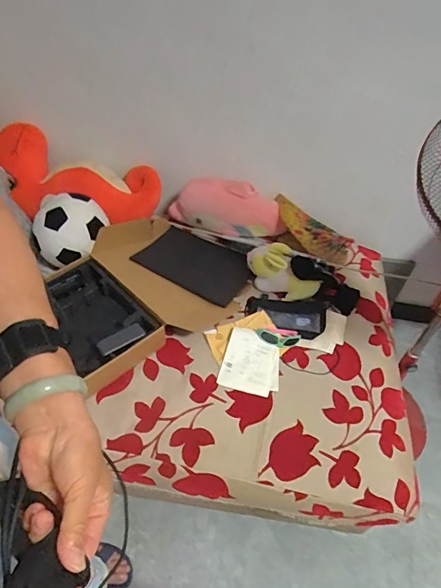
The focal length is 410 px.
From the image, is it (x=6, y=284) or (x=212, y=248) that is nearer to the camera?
(x=6, y=284)

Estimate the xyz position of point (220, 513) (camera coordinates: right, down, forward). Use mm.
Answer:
(1, 675, 1251)

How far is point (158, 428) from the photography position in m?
0.990

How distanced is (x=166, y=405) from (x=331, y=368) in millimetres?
460

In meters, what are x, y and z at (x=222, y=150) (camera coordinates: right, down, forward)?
(0.007, -0.529, 1.544)

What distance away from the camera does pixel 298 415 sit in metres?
1.036

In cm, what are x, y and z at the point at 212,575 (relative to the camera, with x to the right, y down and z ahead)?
(-2.4, 80.9, 116.1)

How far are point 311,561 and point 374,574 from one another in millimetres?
186

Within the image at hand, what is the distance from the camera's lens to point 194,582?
3.752 ft

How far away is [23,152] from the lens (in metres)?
1.373

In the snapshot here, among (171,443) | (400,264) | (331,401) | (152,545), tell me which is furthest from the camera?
(400,264)

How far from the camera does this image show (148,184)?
1.447 metres

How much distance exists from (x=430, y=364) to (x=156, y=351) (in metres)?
1.141

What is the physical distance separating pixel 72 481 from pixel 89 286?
92.9 centimetres

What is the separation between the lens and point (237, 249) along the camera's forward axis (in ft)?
4.539

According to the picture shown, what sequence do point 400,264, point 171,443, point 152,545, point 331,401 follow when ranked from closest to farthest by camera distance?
point 171,443
point 331,401
point 152,545
point 400,264

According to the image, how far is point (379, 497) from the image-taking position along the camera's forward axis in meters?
0.952

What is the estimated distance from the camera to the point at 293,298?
1.244 meters

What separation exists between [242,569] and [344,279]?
0.912 meters

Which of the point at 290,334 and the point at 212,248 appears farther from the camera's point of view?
the point at 212,248

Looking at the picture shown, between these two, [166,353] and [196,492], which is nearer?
[196,492]

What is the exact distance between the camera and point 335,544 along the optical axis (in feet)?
4.017

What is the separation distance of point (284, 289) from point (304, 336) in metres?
0.156
